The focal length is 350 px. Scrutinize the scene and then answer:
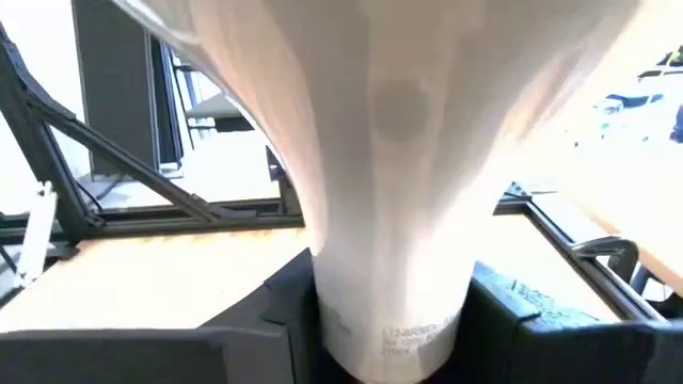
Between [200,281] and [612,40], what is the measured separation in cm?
46.2

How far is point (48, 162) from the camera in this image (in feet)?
1.611

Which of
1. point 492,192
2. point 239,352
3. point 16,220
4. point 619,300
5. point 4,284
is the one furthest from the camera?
point 16,220

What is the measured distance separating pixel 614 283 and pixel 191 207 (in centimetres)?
56.0

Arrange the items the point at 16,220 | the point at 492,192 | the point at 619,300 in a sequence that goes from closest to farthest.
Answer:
the point at 492,192
the point at 619,300
the point at 16,220

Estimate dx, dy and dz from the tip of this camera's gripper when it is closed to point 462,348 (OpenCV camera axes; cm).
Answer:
(1.6, 1.7, -3.0)

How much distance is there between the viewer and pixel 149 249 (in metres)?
0.497

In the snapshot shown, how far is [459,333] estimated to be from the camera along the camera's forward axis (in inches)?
3.13

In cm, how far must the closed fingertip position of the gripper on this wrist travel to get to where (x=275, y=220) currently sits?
43.9

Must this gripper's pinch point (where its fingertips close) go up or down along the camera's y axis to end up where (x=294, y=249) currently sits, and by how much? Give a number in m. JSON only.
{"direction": "down", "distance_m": 0.058}

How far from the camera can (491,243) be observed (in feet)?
1.546

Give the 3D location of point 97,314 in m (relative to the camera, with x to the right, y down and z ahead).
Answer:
(-0.285, 0.138, 0.392)

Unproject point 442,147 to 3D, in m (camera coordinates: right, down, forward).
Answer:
(0.014, -0.007, 0.051)

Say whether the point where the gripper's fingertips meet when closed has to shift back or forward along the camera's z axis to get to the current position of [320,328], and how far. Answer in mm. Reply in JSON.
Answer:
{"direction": "back", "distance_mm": 27}

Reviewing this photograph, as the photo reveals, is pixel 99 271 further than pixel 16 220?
No

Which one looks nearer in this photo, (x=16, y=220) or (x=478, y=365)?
(x=478, y=365)

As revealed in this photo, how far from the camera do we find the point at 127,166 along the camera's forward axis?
1.639 feet

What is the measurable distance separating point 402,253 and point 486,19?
0.123 feet

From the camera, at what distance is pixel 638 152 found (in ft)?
2.484

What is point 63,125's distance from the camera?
0.476 metres

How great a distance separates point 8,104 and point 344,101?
2.022 ft

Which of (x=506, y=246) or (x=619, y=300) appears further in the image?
(x=506, y=246)

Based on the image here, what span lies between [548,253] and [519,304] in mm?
448

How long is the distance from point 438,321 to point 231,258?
17.29 inches

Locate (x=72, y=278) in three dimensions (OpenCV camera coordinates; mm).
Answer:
(-359, 112, 447)

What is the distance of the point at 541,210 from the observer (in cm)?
51.1

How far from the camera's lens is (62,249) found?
1.627ft
